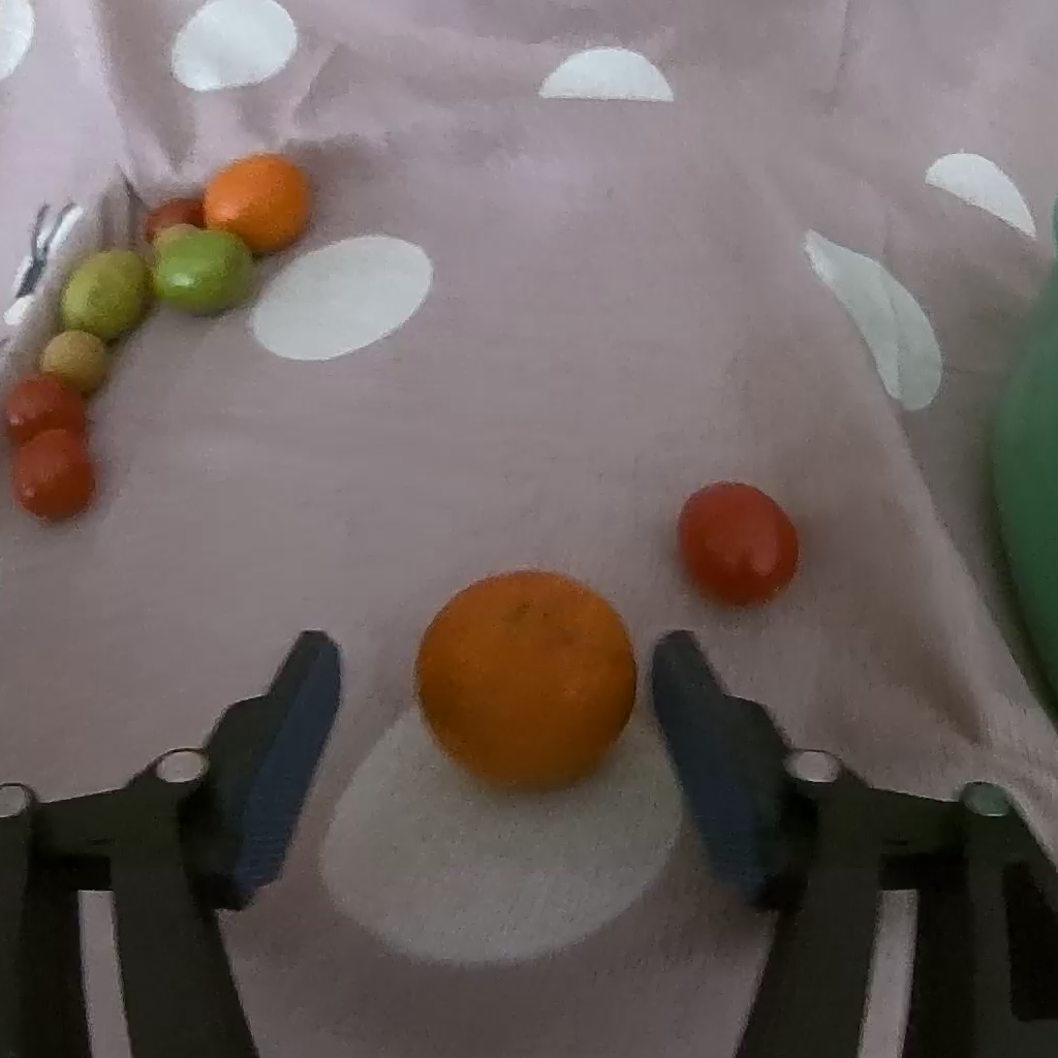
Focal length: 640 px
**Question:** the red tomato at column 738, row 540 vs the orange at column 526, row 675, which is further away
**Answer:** red tomato

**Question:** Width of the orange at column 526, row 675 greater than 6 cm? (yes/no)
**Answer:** no

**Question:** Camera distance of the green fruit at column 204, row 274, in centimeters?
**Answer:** 20.8

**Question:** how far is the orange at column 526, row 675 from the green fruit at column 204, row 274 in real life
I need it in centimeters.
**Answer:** 18.7

